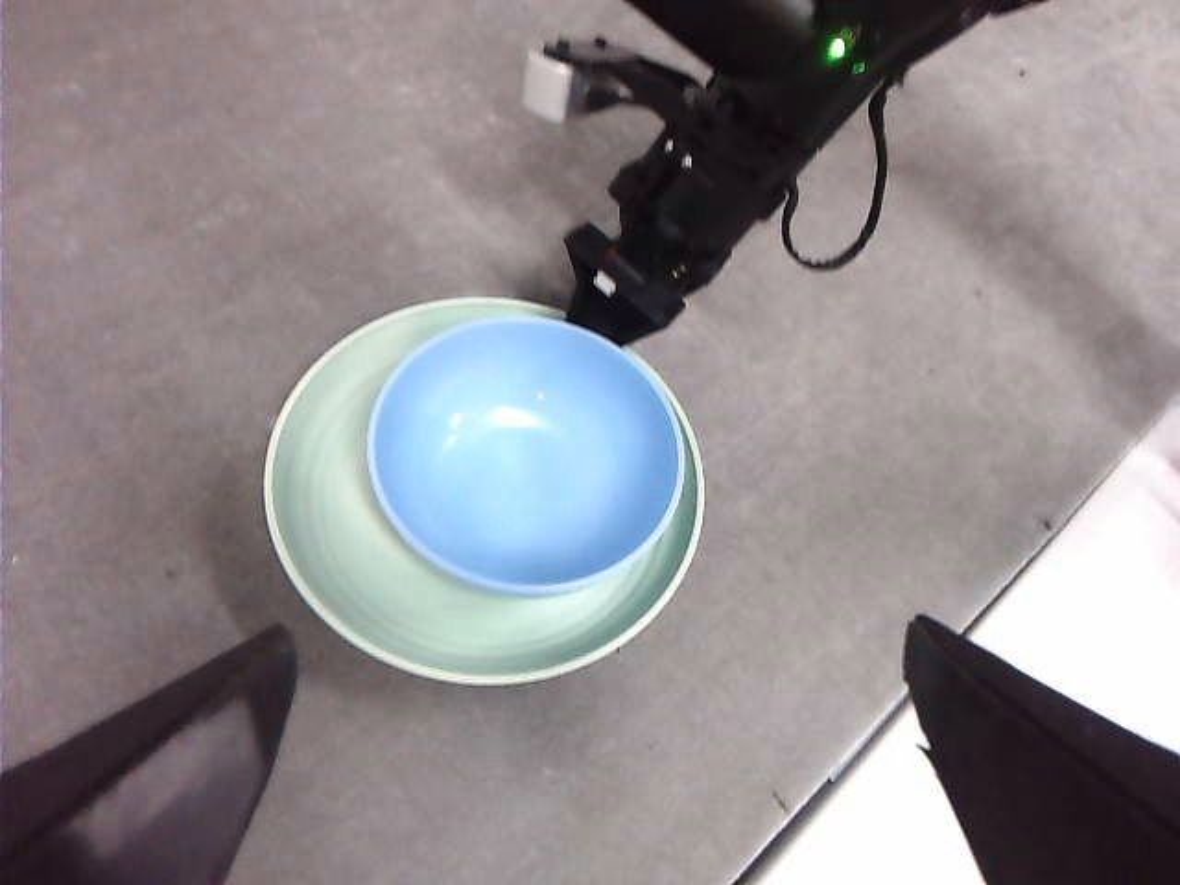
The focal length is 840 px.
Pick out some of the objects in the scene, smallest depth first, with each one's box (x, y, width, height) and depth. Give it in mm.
1. light green plate: [264, 297, 440, 387], 340 mm
2. blue bowl: [369, 317, 317, 279], 405 mm

